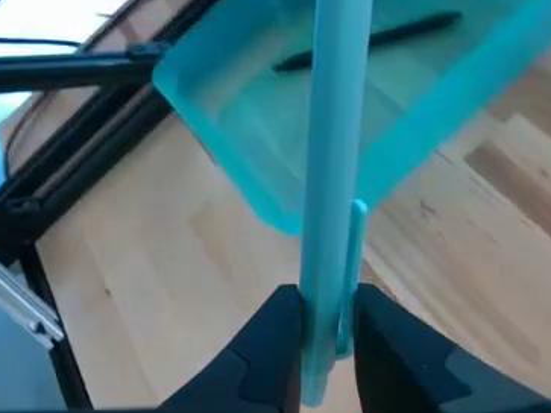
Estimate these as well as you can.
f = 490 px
- Nearer to camera: the teal pen at pixel (328, 148), or the surface at (475, 331)?
- the teal pen at pixel (328, 148)
- Please report the distance between the lens and the surface at (257, 257).
- 35.2 centimeters
- Would the surface at (12, 5) be more than 28 centimeters from the camera in this shot?
- yes
- camera to the surface at (242, 272) distance pls
- 35.3 centimeters
- Distance from the surface at (149, 384) to the teal pen at pixel (328, 148)?
- 31.6 centimeters
- whats closer to the camera the surface at (154, 351) or the surface at (355, 397)
- the surface at (355, 397)
- For this image, determine the depth of the black pen at pixel (409, 29).
- 35.9 centimeters
- How far into the scene is the surface at (149, 384), counting from the camera?
- 35.1 centimeters
